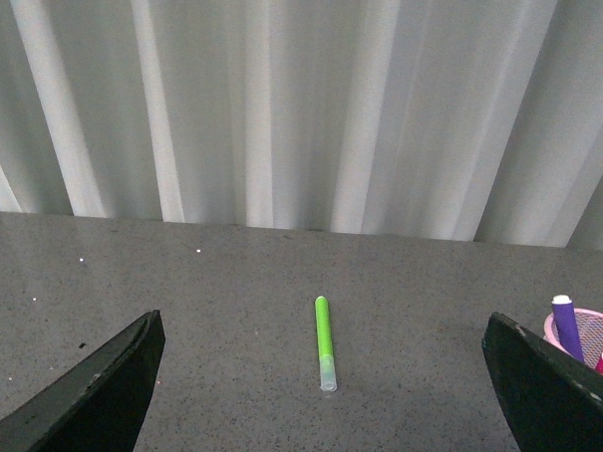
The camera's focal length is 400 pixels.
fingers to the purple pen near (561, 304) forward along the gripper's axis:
8 inches
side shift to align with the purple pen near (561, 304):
9 inches right
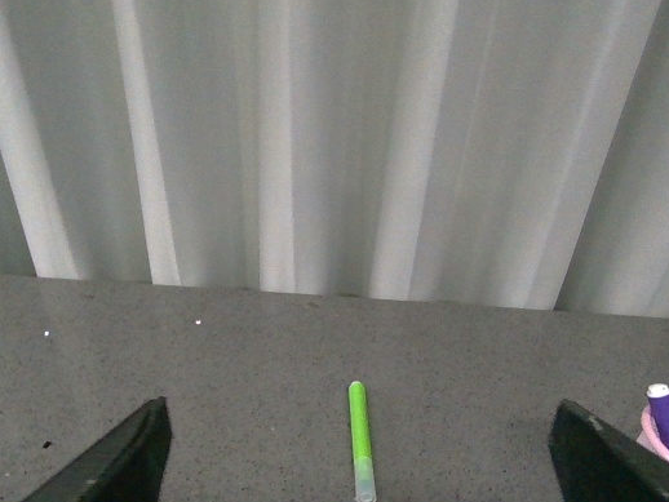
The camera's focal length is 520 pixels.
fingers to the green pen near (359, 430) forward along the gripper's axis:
10 inches
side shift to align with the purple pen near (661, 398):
9 inches right
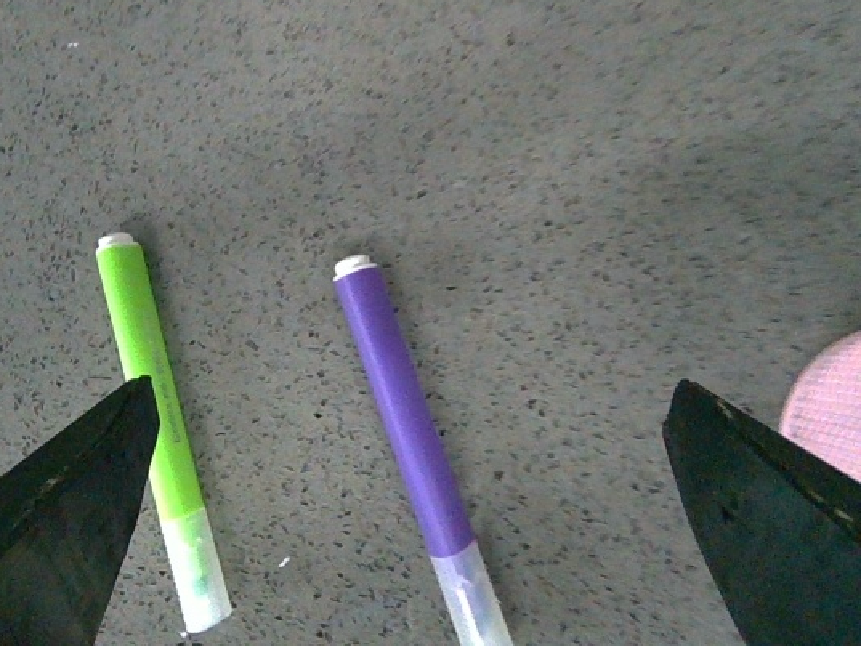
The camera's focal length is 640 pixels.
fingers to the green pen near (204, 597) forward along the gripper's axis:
2 inches
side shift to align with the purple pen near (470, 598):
1 inch right
